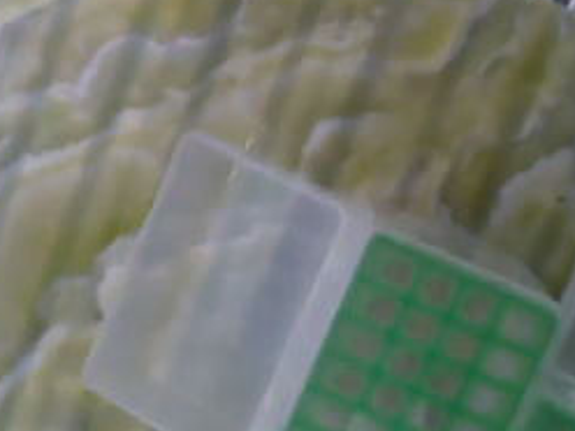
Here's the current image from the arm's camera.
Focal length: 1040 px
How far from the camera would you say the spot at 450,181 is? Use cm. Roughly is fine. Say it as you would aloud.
fifty-four centimetres
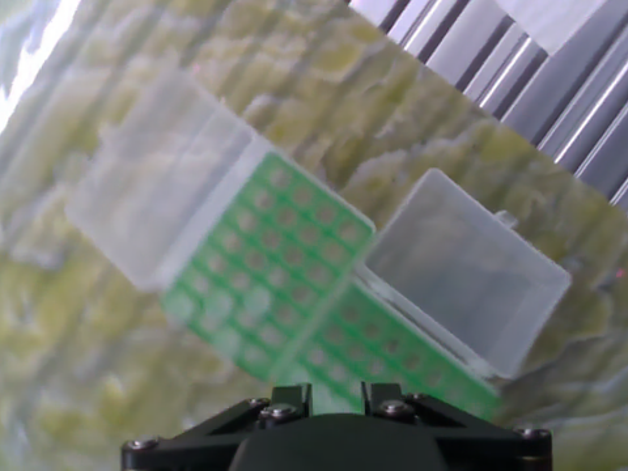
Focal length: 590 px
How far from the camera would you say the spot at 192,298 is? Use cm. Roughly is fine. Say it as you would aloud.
thirty-eight centimetres
